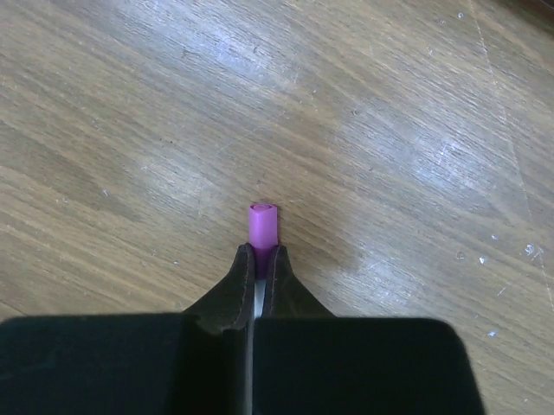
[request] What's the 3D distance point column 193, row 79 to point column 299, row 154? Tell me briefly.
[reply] Around 5.2 cm.
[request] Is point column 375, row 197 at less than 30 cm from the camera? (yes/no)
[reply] yes
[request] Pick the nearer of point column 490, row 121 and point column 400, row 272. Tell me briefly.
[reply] Point column 490, row 121 is closer to the camera.
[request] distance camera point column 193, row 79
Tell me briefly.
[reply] The camera is 13.5 cm from point column 193, row 79.
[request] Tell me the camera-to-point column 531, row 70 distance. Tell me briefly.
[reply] 12.2 cm or so.
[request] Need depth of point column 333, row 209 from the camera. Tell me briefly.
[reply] Approximately 14.5 cm.
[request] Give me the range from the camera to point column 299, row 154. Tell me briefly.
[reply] It's 14.0 cm away.
